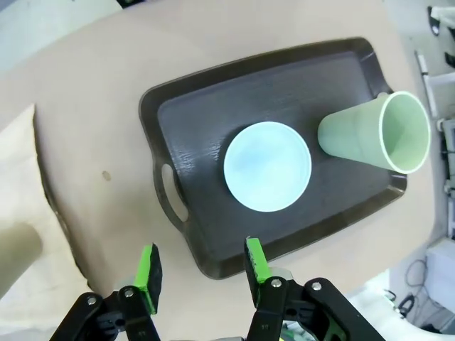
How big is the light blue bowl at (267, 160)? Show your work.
Actual span ≈ 11.3 cm
Opposite edges: (267, 121), (267, 211)
Span in pixels = 211 - 121 = 90 px
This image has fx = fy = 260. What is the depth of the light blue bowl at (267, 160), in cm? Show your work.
Distance = focal length * actual span / span in pixels = 260 * 11.3 / 90 = 32.6 cm
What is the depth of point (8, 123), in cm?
31.9
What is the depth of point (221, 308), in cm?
39.8
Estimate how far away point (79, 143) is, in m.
0.341
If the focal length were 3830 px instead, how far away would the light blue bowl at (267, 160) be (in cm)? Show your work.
Distance = focal length * actual span / span in pixels = 3830 * 11.3 / 90 = 480.9 cm
